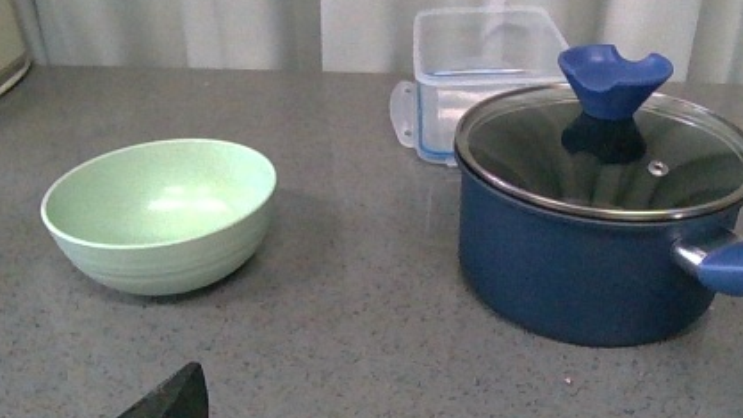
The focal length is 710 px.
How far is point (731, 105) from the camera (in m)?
0.704
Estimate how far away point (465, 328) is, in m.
0.405
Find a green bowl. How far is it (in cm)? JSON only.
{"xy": [161, 214], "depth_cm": 48.4}
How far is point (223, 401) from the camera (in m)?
0.355
